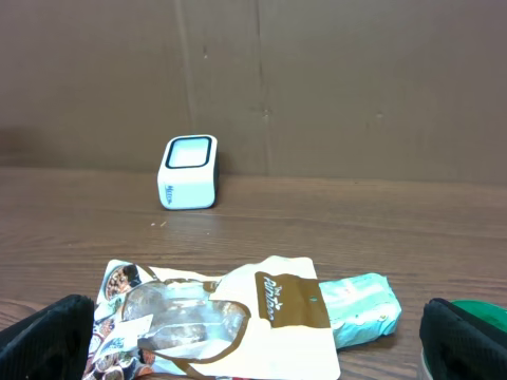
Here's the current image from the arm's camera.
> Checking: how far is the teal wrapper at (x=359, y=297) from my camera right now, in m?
roughly 0.315 m
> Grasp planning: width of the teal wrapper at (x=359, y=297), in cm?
roughly 6.0 cm
